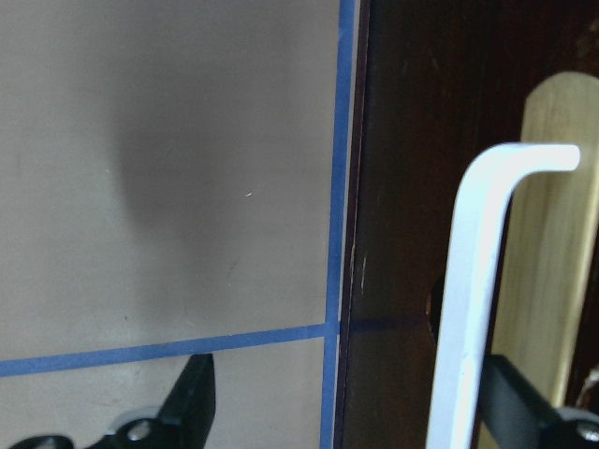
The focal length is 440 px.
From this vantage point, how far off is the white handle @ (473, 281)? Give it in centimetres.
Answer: 13.0
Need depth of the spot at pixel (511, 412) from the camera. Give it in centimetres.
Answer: 11.8
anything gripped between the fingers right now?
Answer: no, the fingers are wide apart, nothing gripped
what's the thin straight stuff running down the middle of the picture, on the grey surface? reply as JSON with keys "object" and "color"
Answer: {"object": "strip of tape", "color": "blue"}
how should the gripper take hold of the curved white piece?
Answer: pinch across its narrow straight section
